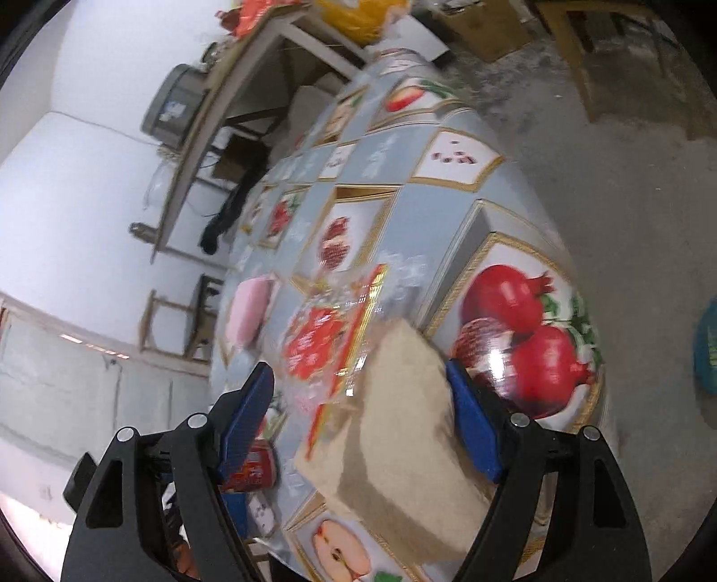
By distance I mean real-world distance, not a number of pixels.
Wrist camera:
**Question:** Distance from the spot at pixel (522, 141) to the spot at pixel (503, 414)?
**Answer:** 86.9 cm.

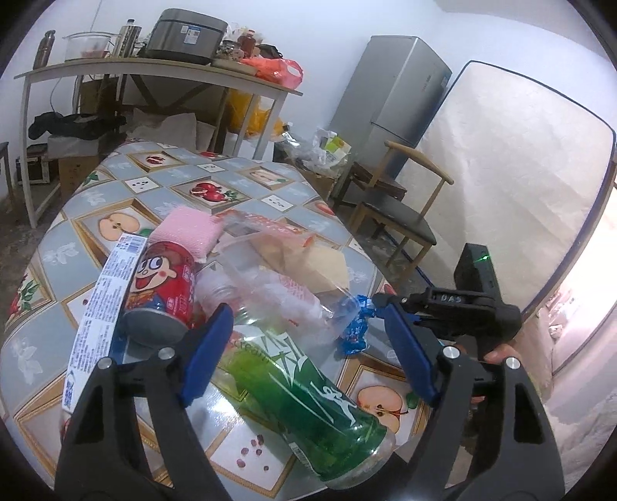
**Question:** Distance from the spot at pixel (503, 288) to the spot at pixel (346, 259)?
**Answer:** 131.7 cm.

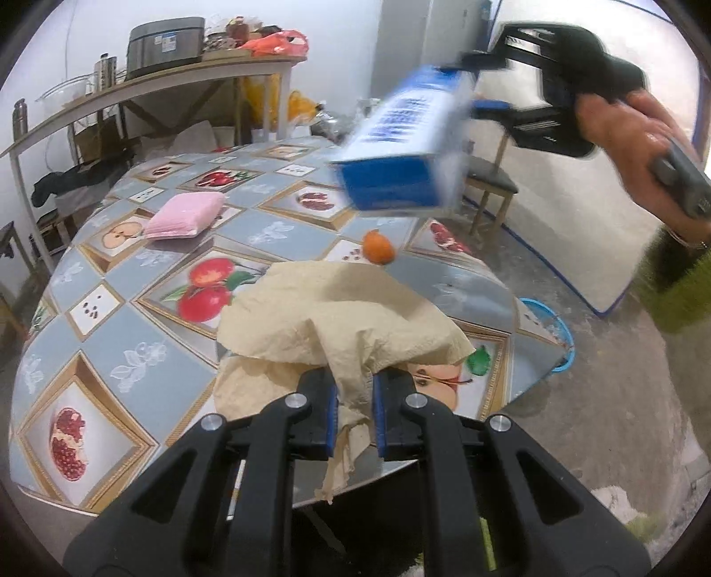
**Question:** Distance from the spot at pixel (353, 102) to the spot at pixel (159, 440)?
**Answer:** 238.2 cm.

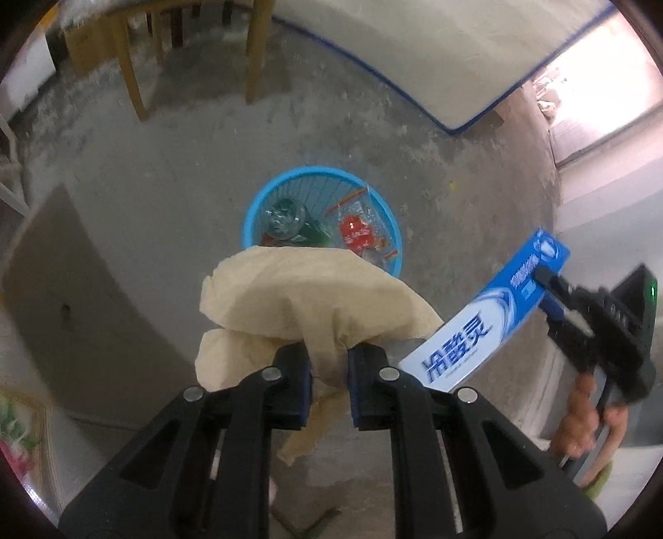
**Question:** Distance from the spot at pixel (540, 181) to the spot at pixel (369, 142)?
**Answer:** 136.8 cm.

